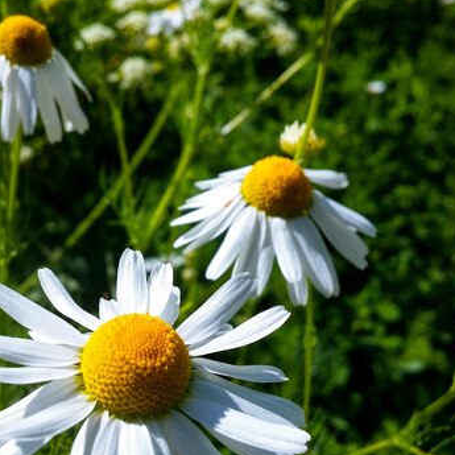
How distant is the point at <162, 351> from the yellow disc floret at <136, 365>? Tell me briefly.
Somewhere around 0.004 meters.

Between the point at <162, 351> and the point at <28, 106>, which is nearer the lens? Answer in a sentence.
The point at <162, 351> is in front.

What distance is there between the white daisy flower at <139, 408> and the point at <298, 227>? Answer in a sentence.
That's roughly 0.061 meters.

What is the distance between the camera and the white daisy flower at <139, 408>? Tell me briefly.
Close to 0.143 meters.

